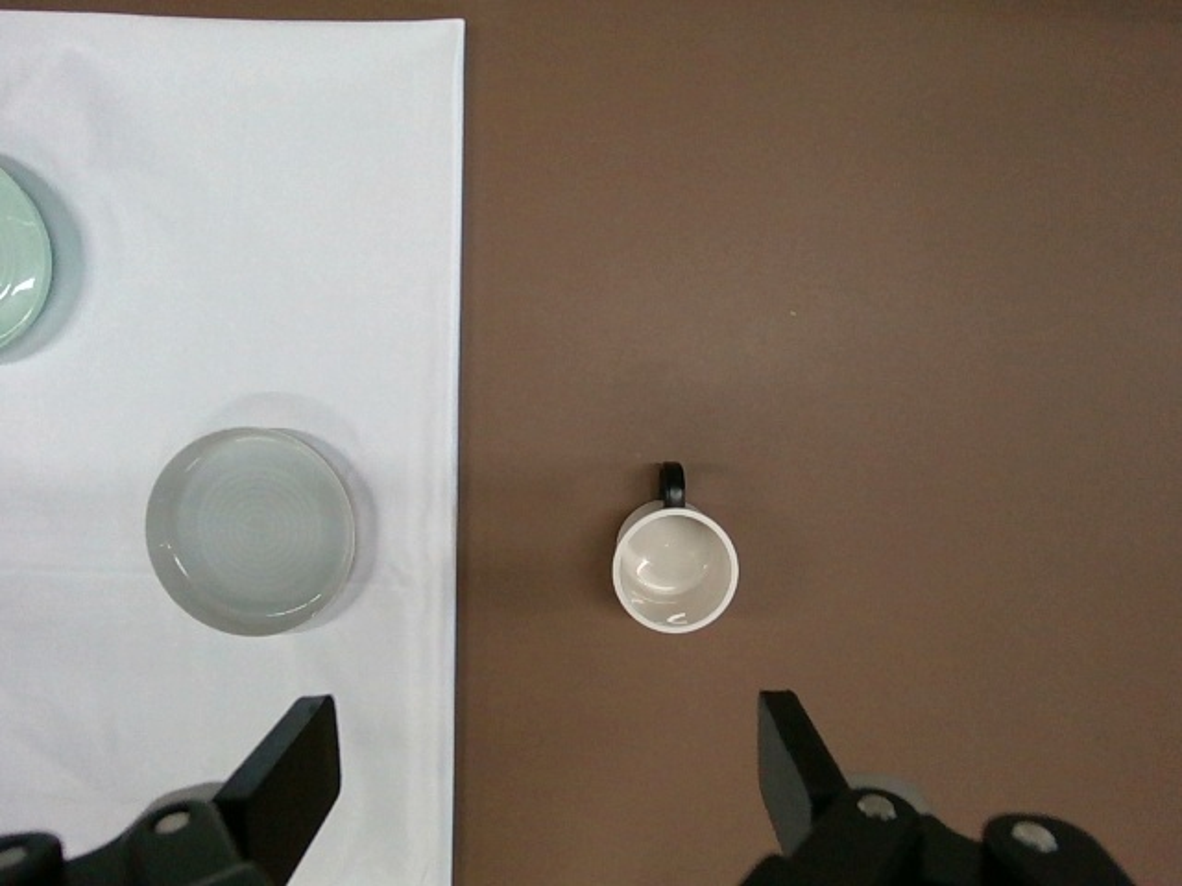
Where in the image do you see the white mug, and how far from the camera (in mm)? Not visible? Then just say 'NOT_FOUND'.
(676, 567), 620 millimeters
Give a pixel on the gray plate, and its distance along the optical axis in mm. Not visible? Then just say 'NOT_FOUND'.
(252, 528), 625 millimeters
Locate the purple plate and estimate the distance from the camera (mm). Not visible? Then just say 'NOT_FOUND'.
NOT_FOUND
